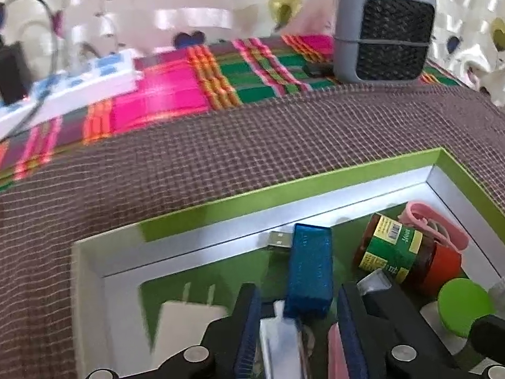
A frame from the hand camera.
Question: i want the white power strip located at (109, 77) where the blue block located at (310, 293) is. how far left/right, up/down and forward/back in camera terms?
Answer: right 20.6 centimeters, down 18.0 centimeters and back 14.1 centimeters

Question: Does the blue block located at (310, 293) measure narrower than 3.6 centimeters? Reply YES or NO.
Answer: YES

